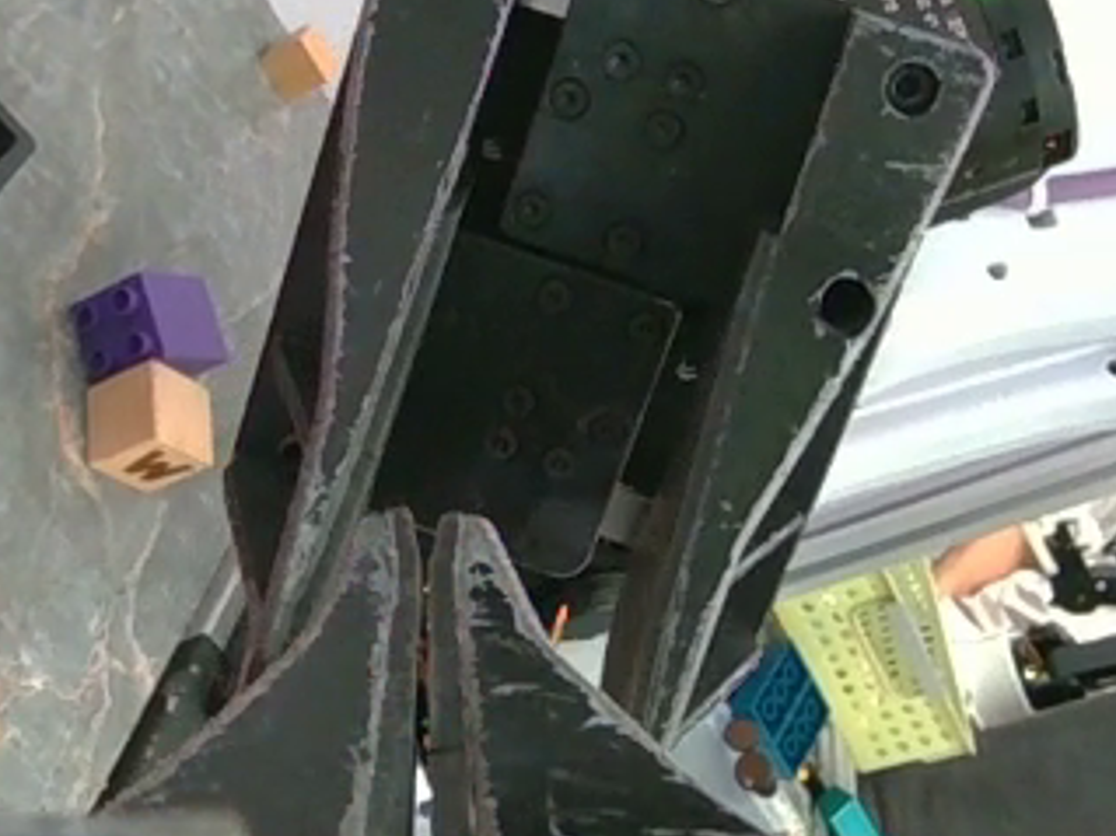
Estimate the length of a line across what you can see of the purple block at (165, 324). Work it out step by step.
True span ≈ 4.8 cm
Opposite edges: (80, 345), (215, 312)
Span in the image = √((215 - 80)² + (345 - 312)²) = 139 px
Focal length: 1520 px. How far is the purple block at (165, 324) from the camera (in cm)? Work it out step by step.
Depth = focal length · true span / span in the image = 1520 · 4.8 / 139 = 52.5 cm
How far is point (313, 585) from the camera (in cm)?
18.3
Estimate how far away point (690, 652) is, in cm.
17.9
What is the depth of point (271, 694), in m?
0.10
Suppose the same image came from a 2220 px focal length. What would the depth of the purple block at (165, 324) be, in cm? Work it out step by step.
Depth = focal length · true span / span in the image = 2220 · 4.8 / 139 = 76.7 cm
